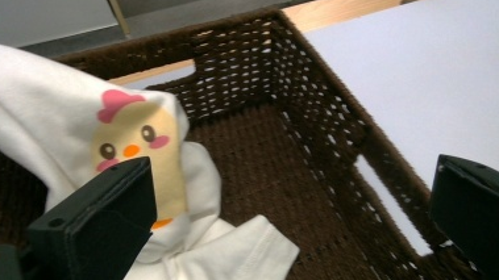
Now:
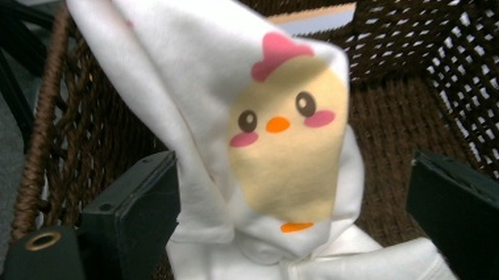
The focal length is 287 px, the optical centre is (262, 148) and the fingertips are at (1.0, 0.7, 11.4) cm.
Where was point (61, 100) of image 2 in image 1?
out of view
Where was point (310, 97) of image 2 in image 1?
[151, 128]
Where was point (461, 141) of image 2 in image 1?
[299, 144]
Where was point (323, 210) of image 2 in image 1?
[178, 207]
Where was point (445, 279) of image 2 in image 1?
[279, 241]
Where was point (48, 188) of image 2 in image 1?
out of view
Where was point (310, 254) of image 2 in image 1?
[182, 245]
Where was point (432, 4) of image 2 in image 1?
[250, 53]
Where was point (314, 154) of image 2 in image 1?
[159, 167]
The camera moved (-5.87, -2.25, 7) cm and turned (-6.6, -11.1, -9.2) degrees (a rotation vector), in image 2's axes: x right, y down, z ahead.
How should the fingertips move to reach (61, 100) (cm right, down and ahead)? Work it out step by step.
In image 1: out of view, so can't triangulate
Depth ≈ 13.6 cm
Right of the camera = (x − centre x) × depth ÷ focal length = (61 − 262) × 13.6 ÷ 287 = -9.5 cm
Down from the camera = (y − centre y) × depth ÷ focal length = (100 − 148) × 13.6 ÷ 287 = -2.3 cm
From the fingertips = (right, down, depth) − fingertips = (-9.5, -2.3, 13.6) − (1.0, 0.7, 11.4) = (-10.5, -3.0, 2.2) cm
Would closing now pinch that exact spot? no
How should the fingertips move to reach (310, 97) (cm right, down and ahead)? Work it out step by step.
In image 1: (151, 128)
Lens distortion: small
With the camera's turn undone = (151, 128) rotated by (6.6, 11.1, 9.2) degrees = (217, 84)
Shift in x = 217 − 310 = -93 px
Pixels from centre = 217 − 262 = -45 px
Depth = (focal length × move right − pixels from centre × move ahead) ÷ shift = (287 × (-5.87) − (-45) × 7) ÷ (-93) = (-1684.69 − (-315)) ÷ (-93) = -1369.69 ÷ (-93) = 14.7 cm
Right of the camera = (x − centre x) × depth ÷ focal length = (310 − 262) × 14.7 ÷ 287 = 2.5 cm
Down from the camera = (y − centre y) × depth ÷ focal length = (97 − 148) × 14.7 ÷ 287 = -2.6 cm
From the fingertips = (right, down, depth) − fingertips = (2.5, -2.6, 14.7) − (1.0, 0.7, 11.4) = (1.5, -3.3, 3.3) cm
Would closing now pinch that exact spot? no
